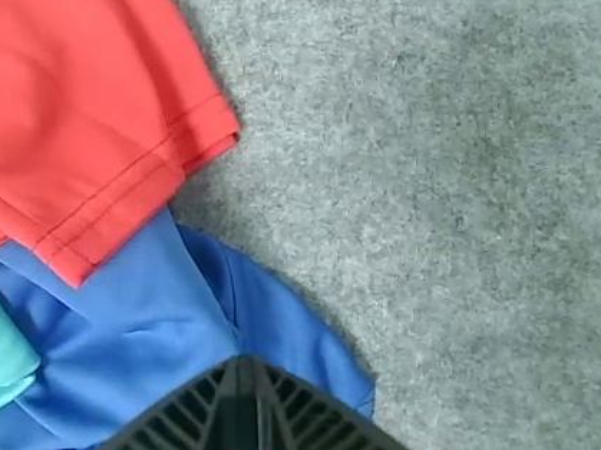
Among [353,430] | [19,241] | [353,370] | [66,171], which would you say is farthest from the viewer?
[353,370]

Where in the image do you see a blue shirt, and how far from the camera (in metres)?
[139,336], 0.249 metres

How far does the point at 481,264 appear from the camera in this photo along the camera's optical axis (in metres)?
0.27

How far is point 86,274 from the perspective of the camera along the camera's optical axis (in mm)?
201

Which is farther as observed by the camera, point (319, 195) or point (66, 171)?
point (319, 195)

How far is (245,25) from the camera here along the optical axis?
0.28 metres

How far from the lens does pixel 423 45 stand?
0.28 meters

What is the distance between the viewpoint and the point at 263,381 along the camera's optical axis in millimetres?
119

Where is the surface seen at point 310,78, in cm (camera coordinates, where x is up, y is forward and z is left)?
(6.3, 28.1, -0.4)

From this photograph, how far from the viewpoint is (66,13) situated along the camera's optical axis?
0.795 feet

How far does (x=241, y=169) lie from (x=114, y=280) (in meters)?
0.09

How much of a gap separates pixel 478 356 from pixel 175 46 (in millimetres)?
179

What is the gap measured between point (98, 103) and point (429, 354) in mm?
165

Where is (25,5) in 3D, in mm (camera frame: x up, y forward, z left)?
(78, 235, 98)

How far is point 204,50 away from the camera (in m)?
0.29

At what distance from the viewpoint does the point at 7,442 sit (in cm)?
26.5

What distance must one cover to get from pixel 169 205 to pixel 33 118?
2.92 inches

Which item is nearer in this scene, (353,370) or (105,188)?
(105,188)
